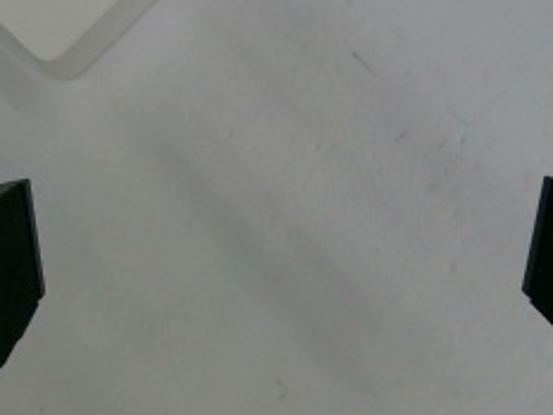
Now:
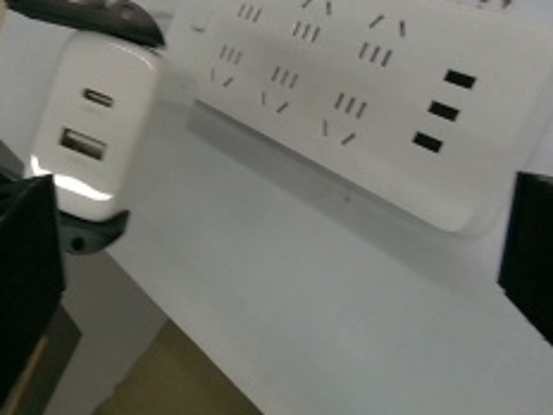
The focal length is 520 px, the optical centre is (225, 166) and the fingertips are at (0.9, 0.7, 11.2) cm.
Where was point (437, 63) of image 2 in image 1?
out of view
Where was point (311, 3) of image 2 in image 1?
out of view
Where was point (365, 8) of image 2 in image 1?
out of view
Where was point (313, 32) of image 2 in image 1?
out of view
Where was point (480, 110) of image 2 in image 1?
out of view
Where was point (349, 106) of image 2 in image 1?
out of view
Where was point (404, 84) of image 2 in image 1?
out of view
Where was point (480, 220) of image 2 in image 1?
[74, 60]
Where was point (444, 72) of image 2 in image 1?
out of view
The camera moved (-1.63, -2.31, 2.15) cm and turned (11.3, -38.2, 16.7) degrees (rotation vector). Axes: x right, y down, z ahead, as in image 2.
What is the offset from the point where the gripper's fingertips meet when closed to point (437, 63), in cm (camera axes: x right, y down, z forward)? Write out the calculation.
Match in image 1: out of view, so can't triangulate
Depth ≈ 21.4 cm
Right of the camera = (x − centre x) × depth ÷ focal length = (437 − 225) × 21.4 ÷ 520 = 8.7 cm
Down from the camera = (y − centre y) × depth ÷ focal length = (63 − 166) × 21.4 ÷ 520 = -4.2 cm
Offset = (right, down, depth) − fingertips = (8.7, -4.2, 21.4) − (0.9, 0.7, 11.2) = (7.8, -4.9, 10.2) cm
Is that point where the fingertips would close? no
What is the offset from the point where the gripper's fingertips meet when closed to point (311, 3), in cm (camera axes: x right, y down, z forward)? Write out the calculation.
Match in image 1: out of view, so can't triangulate
Depth ≈ 26.2 cm
Right of the camera = (x − centre x) × depth ÷ focal length = (311 − 225) × 26.2 ÷ 520 = 4.3 cm
Down from the camera = (y − centre y) × depth ÷ focal length = (3 − 166) × 26.2 ÷ 520 = -8.2 cm
Offset = (right, down, depth) − fingertips = (4.3, -8.2, 26.2) − (0.9, 0.7, 11.2) = (3.4, -8.9, 15.0) cm
Is that point where the fingertips would close? no
